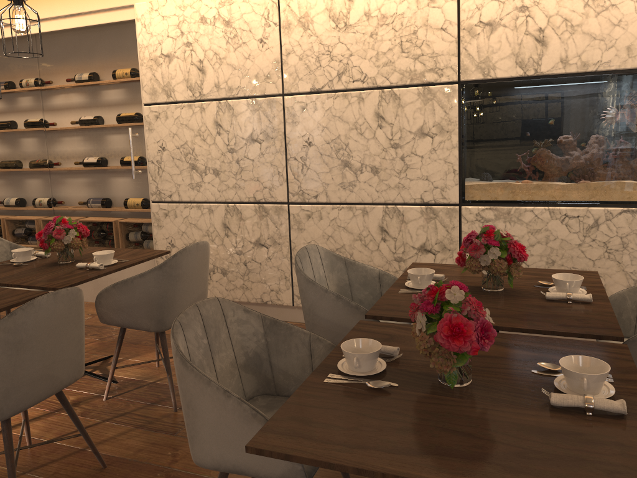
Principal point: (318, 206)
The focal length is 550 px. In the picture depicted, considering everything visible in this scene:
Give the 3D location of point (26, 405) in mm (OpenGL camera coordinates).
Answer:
(-1109, -754, -2091)

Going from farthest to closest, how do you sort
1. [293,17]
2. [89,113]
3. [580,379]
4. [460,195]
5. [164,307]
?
[89,113]
[293,17]
[460,195]
[164,307]
[580,379]

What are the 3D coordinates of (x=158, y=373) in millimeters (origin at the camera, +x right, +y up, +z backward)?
(-989, -1029, -3399)

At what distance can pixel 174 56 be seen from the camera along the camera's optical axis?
427 cm

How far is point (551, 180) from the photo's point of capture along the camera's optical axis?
342 centimetres

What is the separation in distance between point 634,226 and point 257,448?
2877 mm

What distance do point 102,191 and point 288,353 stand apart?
3.33 meters

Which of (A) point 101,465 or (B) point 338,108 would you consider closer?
(A) point 101,465

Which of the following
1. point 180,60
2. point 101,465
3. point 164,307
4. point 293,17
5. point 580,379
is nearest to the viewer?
point 580,379

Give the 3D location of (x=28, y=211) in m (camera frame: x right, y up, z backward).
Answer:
(-2.72, -0.05, -5.16)

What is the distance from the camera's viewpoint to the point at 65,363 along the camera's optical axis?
7.34ft

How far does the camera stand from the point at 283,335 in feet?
6.70

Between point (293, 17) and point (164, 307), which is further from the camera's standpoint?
point (293, 17)

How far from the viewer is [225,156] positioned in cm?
423

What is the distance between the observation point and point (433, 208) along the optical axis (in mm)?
3693

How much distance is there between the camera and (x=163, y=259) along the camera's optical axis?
4.58 m

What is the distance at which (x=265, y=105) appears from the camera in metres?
4.04

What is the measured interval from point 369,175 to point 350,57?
818 millimetres

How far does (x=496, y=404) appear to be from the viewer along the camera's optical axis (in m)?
1.42

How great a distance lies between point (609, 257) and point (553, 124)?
877mm

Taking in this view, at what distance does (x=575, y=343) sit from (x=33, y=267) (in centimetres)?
290

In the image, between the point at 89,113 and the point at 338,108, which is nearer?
the point at 338,108

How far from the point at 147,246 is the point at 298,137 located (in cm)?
170
